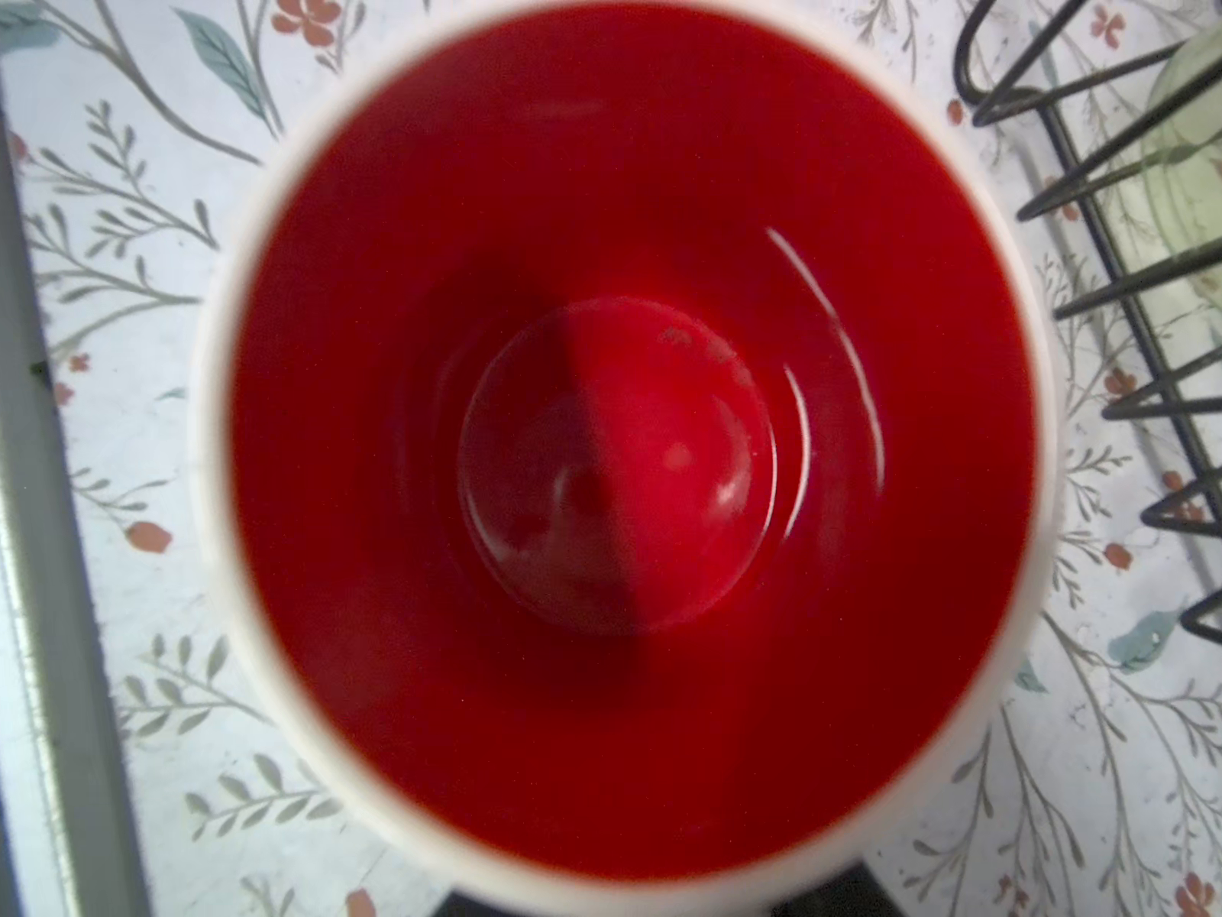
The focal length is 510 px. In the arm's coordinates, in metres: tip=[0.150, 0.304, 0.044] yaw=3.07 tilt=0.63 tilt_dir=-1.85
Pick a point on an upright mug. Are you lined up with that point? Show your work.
Upright mug: pixel (621, 445)
Going straight down, the gripper lands at: (643, 688)
Error right in the image ≈ -0.007 m
Error up in the image ≈ 0.053 m
Image right, in the arm's axes = (cos(yaw), sin(yaw)) = (cos(3.07), sin(3.07)) = (-0.997, 0.072)
Image up, in the arm's axes = (-sin(yaw), cos(yaw)) = (-0.072, -0.997)
Move = error right × image right + error up × image up = -0.007 × (-0.997, 0.072) + 0.053 × (-0.072, -0.997) = (0.003, -0.053) m
Goal = tip + move = (0.150, 0.304) + (0.003, -0.053) = (0.153, 0.251) m
Distance to move = √(0.003² + (-0.053)²) = 0.053 m
Lined up (within 0.02 m)? 0.053 ≥ 0.02, so no
